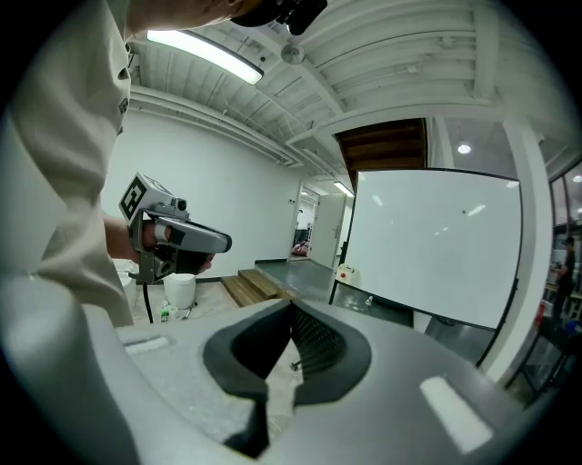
### Say whether the surface at (366, 311) sits closer to the lens than the surface at (308, 207) does. True or false?
True.

### From the camera, how far is the surface at (312, 181) (m)?
Its depth is about 3.72 m.

### Camera distance of the surface at (200, 305) (m)?
Approximately 1.46 m.

